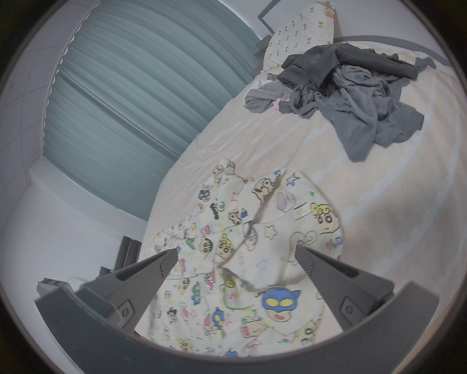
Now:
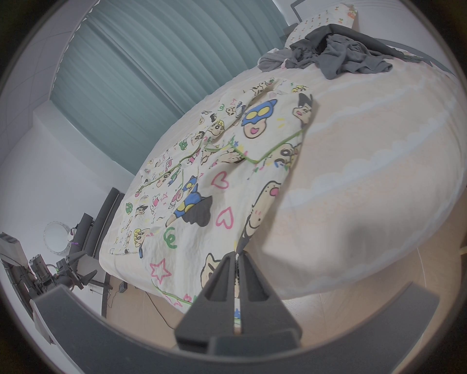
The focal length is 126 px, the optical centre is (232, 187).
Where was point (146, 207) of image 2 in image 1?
[175, 311]
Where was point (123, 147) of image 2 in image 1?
[126, 196]
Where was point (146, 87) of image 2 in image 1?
[134, 136]
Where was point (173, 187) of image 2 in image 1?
[200, 309]
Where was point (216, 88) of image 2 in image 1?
[204, 124]
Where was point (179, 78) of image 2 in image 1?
[165, 121]
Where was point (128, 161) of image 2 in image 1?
[134, 207]
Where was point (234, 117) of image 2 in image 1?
[242, 235]
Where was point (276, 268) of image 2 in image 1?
out of view
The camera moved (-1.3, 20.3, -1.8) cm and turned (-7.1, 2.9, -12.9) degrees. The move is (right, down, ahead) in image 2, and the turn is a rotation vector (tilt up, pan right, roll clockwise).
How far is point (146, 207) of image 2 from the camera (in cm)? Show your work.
Match in image 1: (175, 311)
Lens distortion: too large to triangulate
Depth ≈ 27.2 cm
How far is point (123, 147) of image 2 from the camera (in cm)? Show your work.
Match in image 1: (126, 196)
Lens distortion: too large to triangulate
Depth ≈ 166.7 cm
